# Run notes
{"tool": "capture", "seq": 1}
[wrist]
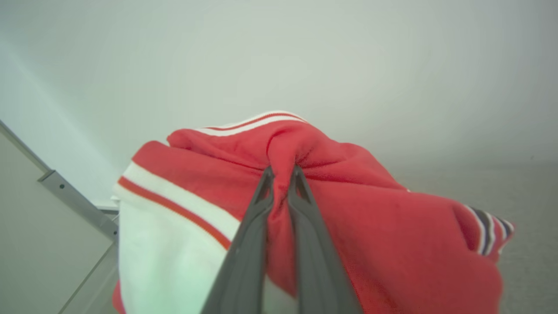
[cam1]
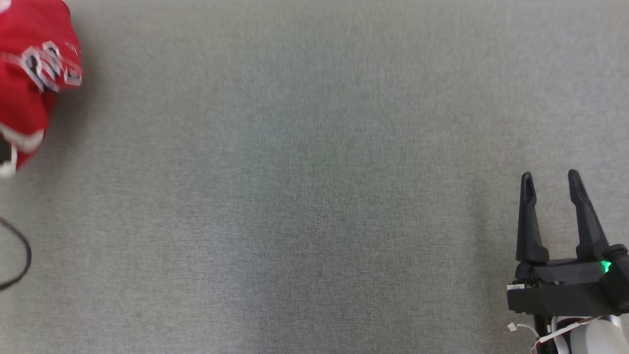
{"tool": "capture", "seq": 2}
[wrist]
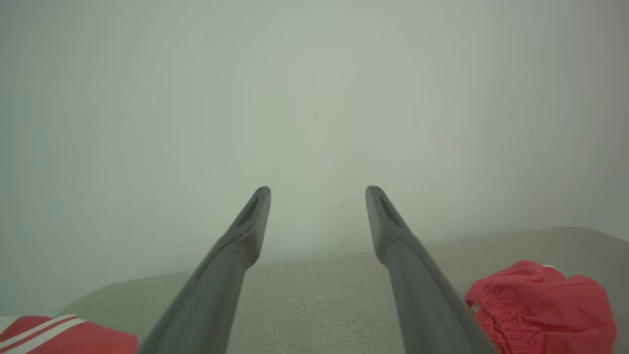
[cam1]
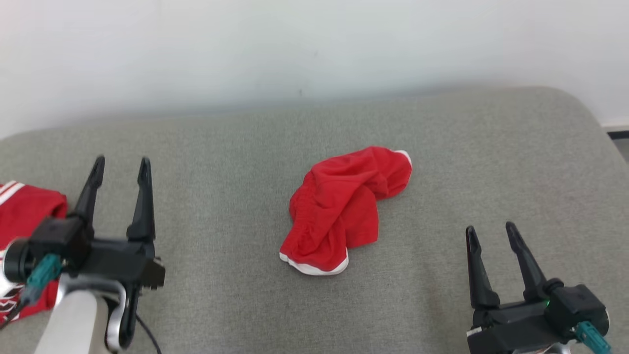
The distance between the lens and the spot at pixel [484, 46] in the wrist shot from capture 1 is 11.4 inches.
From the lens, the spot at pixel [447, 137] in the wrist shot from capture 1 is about 14.7 inches away.
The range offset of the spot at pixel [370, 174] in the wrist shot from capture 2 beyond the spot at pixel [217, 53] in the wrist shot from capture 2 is 4.4 inches.
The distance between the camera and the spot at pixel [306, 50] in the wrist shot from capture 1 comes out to 13.5 inches.
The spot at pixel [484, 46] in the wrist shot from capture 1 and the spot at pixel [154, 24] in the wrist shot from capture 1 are 21.0 inches apart.
